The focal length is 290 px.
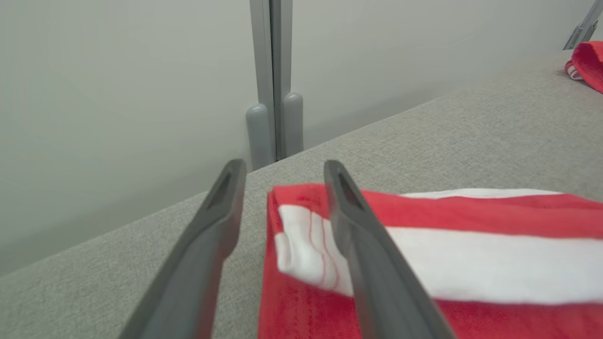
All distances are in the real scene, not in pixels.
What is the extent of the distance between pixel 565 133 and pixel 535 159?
0.054 m

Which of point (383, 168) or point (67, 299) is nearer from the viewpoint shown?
point (67, 299)

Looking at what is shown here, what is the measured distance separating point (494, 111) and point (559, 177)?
0.088m

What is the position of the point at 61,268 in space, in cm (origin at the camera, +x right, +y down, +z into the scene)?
(-14.5, 6.0, 17.4)

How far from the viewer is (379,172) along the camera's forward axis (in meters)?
0.221

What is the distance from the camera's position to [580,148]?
229 mm

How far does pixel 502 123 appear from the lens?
25.8 cm

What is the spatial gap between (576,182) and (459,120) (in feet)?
0.311

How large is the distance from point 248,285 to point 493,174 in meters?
0.183

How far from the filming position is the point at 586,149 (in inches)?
8.92

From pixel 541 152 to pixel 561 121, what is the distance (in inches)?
2.36

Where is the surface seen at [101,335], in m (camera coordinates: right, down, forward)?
(-0.099, 0.083, 0.146)

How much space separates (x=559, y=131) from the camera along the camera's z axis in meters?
0.244

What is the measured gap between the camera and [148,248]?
0.181 m

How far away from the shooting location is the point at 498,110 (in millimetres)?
273

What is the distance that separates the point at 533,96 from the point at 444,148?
0.462ft

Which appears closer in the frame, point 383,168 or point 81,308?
point 81,308

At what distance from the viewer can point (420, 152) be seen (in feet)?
0.768

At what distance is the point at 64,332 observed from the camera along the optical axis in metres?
0.147

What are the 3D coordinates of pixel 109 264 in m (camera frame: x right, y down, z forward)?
(-0.114, 0.057, 0.174)
